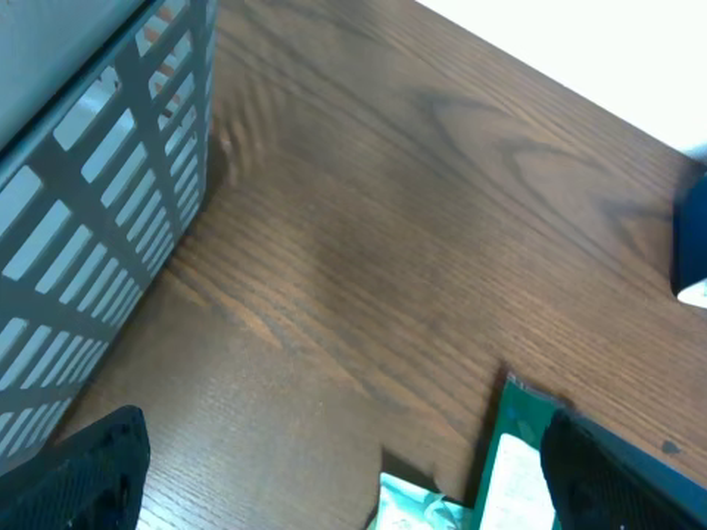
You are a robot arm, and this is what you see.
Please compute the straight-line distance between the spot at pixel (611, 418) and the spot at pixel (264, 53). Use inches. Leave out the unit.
16.6
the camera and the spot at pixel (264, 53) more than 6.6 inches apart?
yes
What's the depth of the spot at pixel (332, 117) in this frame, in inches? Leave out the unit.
16.2
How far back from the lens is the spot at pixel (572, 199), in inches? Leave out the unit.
17.2
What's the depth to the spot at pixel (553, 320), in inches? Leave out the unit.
15.7
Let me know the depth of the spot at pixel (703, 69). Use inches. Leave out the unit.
15.7
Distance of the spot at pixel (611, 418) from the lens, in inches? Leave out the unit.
15.2
